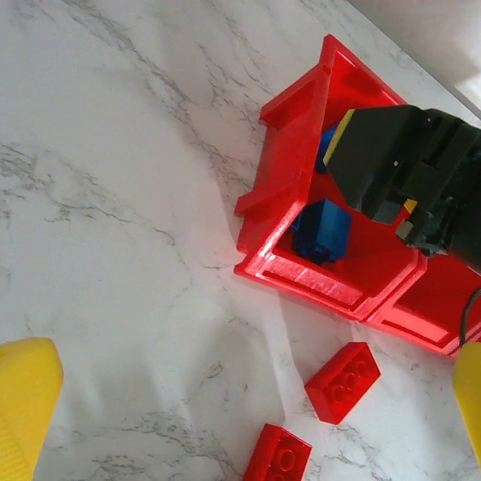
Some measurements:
Is the red lego at 336,388 under 1.6 centimetres wide? Format: JSON
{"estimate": false}
With the gripper camera fixed, should the blue lego at 322,225 be shifted right or left to centre it horizontally? Format: JSON
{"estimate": "left"}
Along the camera's axes, how far is it from the blue lego at 322,225 to the red lego at 336,388 in each of left/right, up/down and forward/back? Use cm. Use signs: + is left and up and forward. Format: JSON
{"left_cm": -1.0, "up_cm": -12.5, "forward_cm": -0.6}
